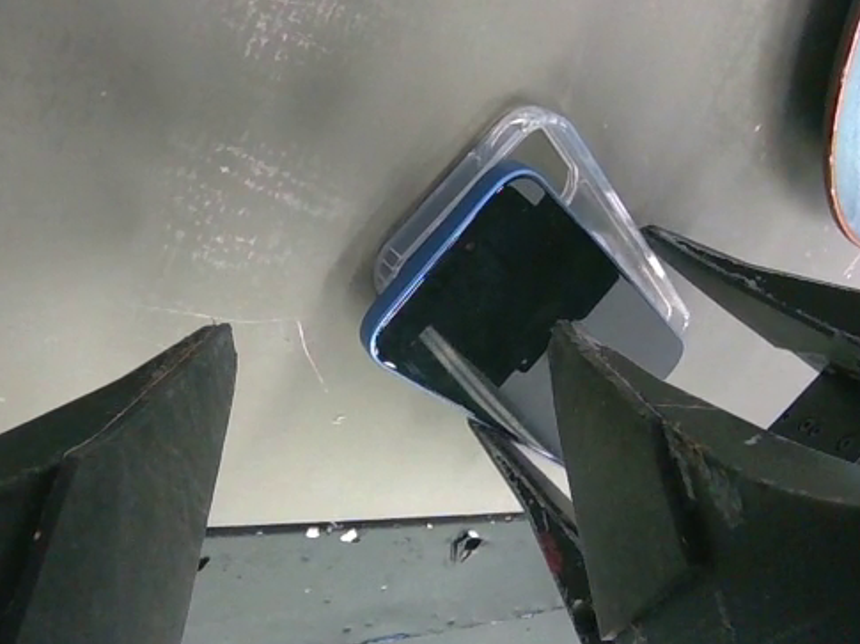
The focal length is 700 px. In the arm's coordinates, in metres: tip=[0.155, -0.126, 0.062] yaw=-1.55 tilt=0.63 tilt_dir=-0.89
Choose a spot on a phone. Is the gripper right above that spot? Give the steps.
Phone: pixel (460, 323)
Going straight down, the gripper lands at: (297, 245)
Offset right in the image ≈ 0.041 m
Offset up in the image ≈ -0.028 m
Image right, in the arm's axes = (cos(yaw), sin(yaw)) = (cos(-1.55), sin(-1.55)) = (0.021, -1.000)
Image up, in the arm's axes = (-sin(yaw), cos(yaw)) = (1.000, 0.021)
Move = offset right × image right + offset up × image up = 0.041 × (0.021, -1.000) + (-0.028) × (1.000, 0.021) = (-0.027, -0.042) m
Goal = tip + move = (0.155, -0.126) + (-0.027, -0.042) = (0.128, -0.168) m
Length of the move = √((-0.027)² + (-0.042)²) = 0.050 m
Lined up (within 0.02 m)? 0.050 ≥ 0.02, so no
